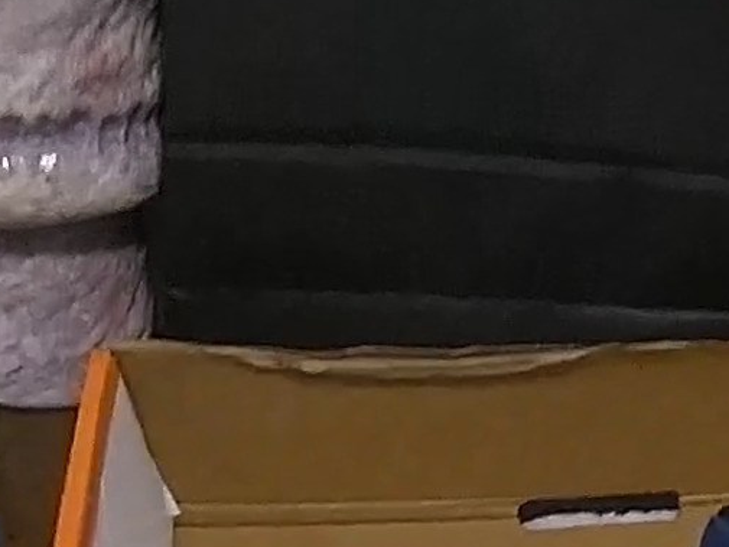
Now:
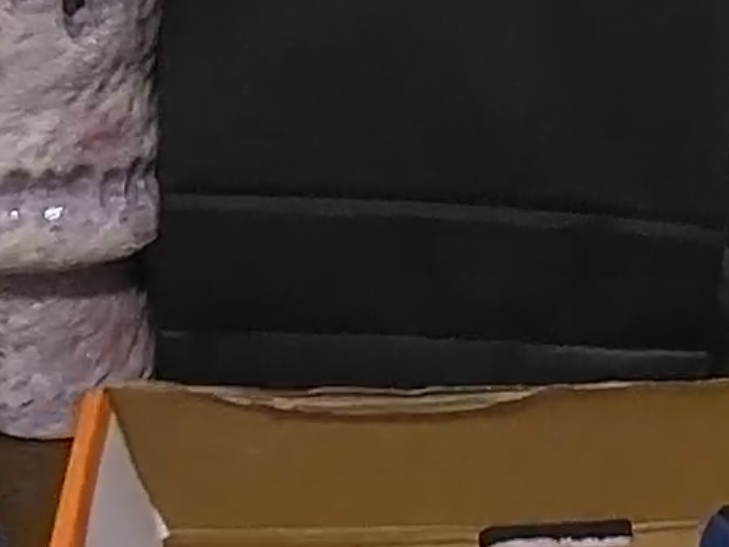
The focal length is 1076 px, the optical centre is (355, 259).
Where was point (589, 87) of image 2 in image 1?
[626, 30]
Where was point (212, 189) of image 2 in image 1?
[220, 137]
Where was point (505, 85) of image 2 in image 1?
[537, 27]
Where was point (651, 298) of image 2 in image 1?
[687, 255]
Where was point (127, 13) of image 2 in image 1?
out of view
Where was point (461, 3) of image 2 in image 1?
out of view
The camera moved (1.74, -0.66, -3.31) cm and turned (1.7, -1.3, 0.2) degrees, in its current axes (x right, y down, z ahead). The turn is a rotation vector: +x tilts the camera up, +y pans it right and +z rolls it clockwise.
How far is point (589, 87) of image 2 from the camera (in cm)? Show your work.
Match in image 1: (626, 30)
Lens distortion: too large to triangulate
Depth ≈ 44.8 cm
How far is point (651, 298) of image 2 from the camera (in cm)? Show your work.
Match in image 1: (687, 255)
Lens distortion: too large to triangulate
Depth ≈ 47.3 cm
